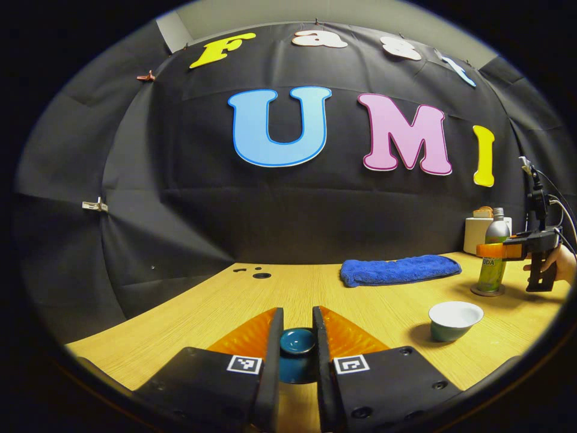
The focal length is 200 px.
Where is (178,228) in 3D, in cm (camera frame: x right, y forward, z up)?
(-38.6, 60.2, -4.6)

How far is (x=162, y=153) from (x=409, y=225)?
3.062 feet

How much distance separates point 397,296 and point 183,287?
67.0 centimetres

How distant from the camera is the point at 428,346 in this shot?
0.483 feet

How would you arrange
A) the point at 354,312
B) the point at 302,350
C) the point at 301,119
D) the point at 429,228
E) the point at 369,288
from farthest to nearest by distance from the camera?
1. the point at 429,228
2. the point at 301,119
3. the point at 369,288
4. the point at 354,312
5. the point at 302,350

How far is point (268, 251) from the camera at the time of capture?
2.206 ft

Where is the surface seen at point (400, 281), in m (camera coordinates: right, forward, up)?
(0.286, 0.417, -0.189)

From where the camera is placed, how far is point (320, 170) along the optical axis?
23.04 inches

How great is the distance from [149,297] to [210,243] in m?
0.326

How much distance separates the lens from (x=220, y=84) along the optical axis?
1.685 feet

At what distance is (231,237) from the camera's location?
65.6cm

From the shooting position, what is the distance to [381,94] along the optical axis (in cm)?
50.4

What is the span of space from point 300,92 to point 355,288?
689mm

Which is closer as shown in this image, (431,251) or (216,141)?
(216,141)

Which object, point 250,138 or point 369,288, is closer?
point 369,288

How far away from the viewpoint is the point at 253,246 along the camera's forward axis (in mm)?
665

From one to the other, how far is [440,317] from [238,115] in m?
0.745

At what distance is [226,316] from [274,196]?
427 millimetres

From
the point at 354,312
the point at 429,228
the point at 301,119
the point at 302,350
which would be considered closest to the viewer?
the point at 302,350

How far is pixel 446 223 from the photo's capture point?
23.18 inches

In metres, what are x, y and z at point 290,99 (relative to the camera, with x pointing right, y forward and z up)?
(-0.001, 0.529, 0.433)

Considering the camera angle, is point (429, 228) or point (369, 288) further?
point (429, 228)

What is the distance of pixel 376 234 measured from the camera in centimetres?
62.5
